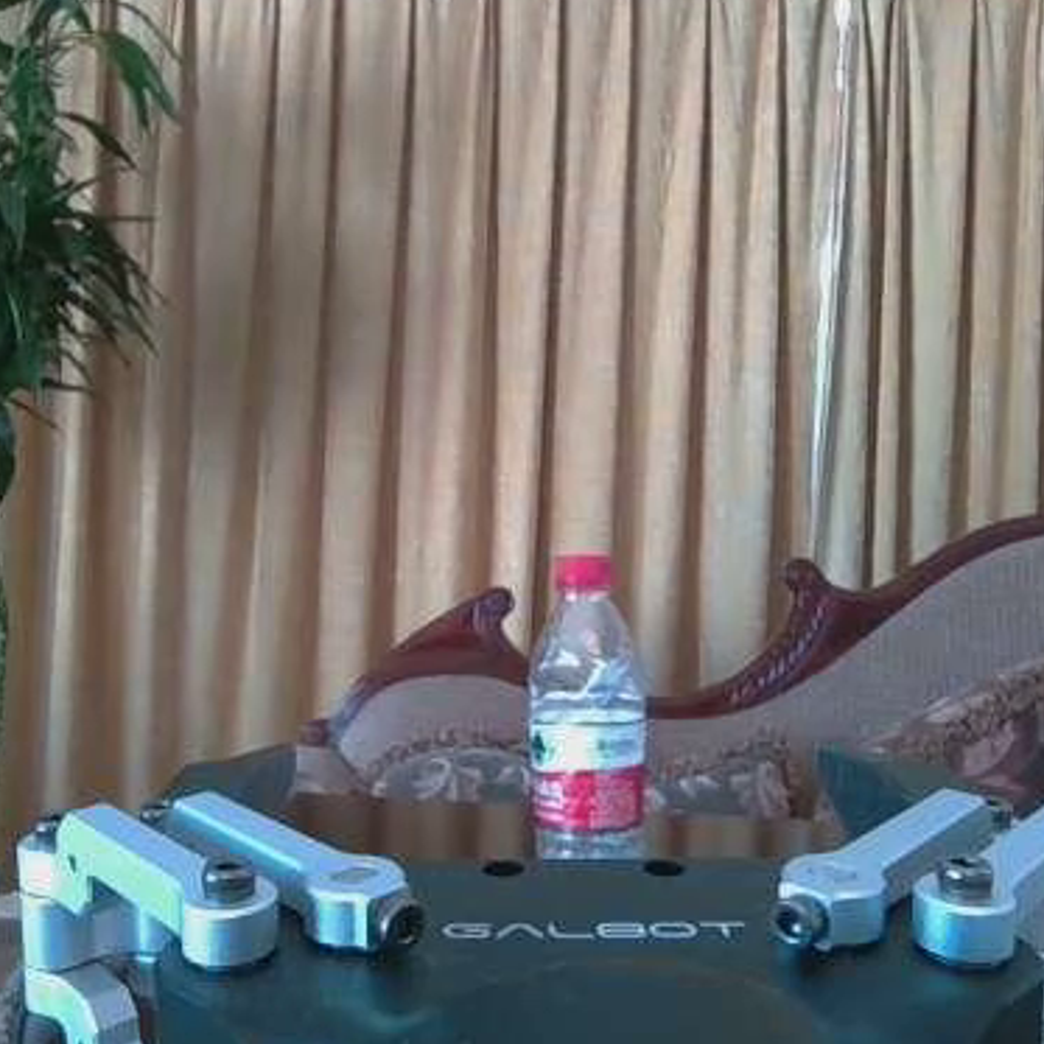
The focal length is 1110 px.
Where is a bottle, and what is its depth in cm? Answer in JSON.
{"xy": [586, 709], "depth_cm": 59.4}
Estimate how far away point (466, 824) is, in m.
0.818
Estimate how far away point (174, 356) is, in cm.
260.4
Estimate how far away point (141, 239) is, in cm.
260.6
